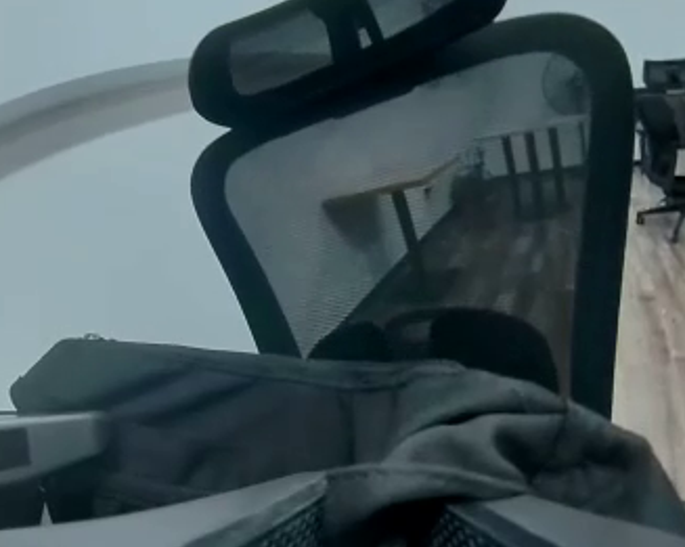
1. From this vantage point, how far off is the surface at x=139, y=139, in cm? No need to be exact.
102 centimetres
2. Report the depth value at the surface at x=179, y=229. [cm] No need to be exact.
111 centimetres
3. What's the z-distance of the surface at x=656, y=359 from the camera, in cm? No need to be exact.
80 centimetres
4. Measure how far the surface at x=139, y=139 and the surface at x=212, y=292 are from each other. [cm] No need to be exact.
62 centimetres
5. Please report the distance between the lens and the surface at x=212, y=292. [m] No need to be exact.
1.18 metres
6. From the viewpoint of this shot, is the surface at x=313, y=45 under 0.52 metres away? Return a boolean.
True
